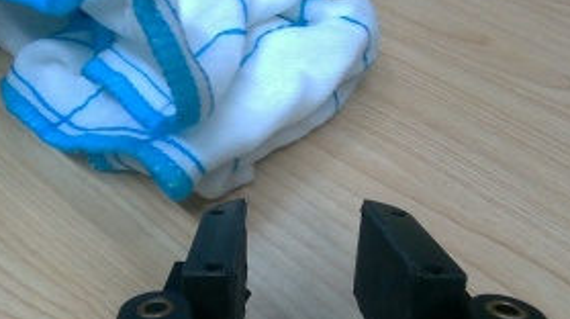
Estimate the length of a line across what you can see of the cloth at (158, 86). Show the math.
Real span: about 12.6 cm
Endpoints: (3, 86), (354, 86)
Span in pixels = 354 - 3 = 351 px
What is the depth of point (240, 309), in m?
0.082
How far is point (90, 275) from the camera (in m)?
0.135
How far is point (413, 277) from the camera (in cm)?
7.2
